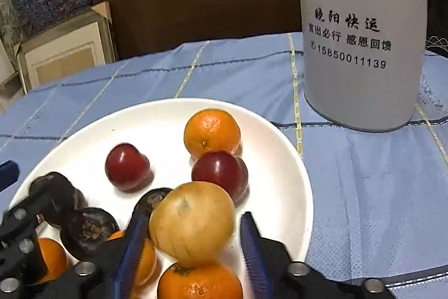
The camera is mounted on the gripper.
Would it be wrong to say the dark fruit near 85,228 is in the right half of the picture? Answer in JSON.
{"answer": "yes"}

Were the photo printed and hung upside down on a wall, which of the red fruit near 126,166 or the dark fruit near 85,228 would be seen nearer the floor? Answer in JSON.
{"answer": "the red fruit"}

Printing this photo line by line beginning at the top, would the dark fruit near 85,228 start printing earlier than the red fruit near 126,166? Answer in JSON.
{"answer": "no"}

